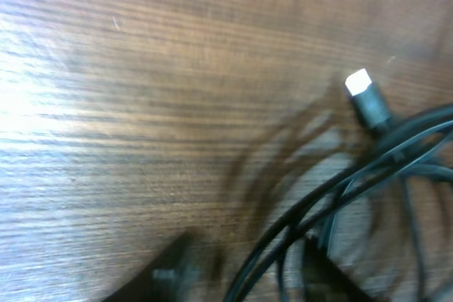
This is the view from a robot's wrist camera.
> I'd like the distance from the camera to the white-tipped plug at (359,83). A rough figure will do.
roughly 12 cm
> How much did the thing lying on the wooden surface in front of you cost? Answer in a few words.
Can't tell from the photo.
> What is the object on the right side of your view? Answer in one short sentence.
It is a bundled black cable.
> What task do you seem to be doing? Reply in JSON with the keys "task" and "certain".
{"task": "picking up or placing a black cable on a wooden surface", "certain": false}
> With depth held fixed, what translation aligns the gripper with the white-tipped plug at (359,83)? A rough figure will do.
right 5 cm; up 5 cm
